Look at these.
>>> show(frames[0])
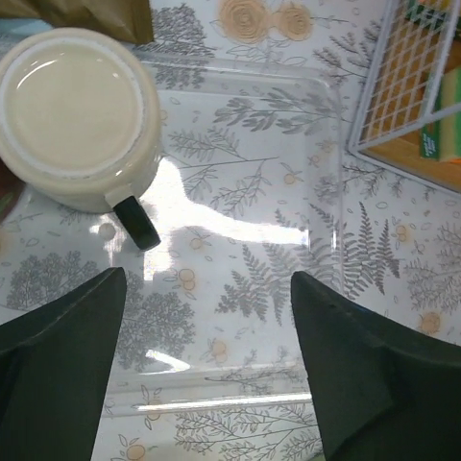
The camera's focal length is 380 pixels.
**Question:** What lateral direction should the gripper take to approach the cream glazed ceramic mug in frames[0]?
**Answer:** Left

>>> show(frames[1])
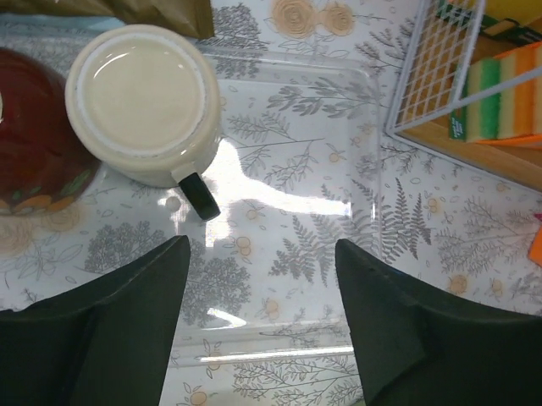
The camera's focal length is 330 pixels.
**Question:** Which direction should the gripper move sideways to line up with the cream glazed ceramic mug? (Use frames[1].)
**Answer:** Left

